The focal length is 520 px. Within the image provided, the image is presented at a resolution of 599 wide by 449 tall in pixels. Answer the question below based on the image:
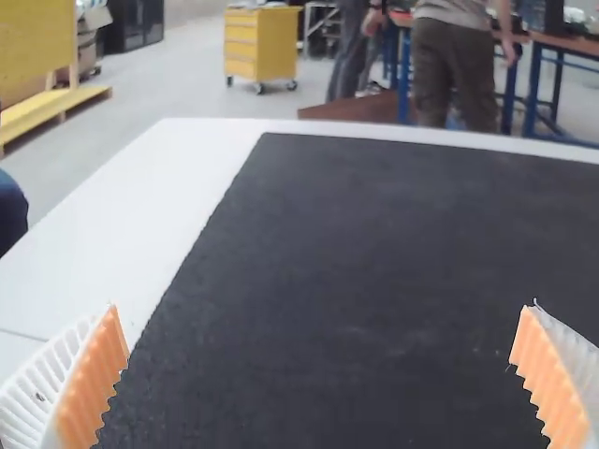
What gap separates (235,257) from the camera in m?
0.545

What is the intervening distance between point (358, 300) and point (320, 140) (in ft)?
1.659

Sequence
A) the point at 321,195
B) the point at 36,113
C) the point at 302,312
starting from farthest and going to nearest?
the point at 36,113 > the point at 321,195 > the point at 302,312

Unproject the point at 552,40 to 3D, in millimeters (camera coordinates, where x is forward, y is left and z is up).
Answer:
(2525, -1335, 1124)

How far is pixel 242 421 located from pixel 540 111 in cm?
426.5

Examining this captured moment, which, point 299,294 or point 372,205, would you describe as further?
point 372,205

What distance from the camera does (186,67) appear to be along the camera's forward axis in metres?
5.870

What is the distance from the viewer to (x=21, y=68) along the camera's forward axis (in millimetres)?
3716

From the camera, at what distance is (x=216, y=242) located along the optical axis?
0.572 metres

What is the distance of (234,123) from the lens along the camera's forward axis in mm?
1039

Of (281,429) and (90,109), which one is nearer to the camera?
(281,429)

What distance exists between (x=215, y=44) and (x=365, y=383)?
8.245 meters

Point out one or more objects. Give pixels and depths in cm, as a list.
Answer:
- white table (112,235): 60.1 cm

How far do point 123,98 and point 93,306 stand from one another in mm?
4536

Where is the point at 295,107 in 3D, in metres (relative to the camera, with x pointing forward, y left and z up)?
(4.139, 0.227, 1.039)

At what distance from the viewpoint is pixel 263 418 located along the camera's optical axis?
0.343m

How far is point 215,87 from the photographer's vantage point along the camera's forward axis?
4.778m

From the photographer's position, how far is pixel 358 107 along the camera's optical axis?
2947mm
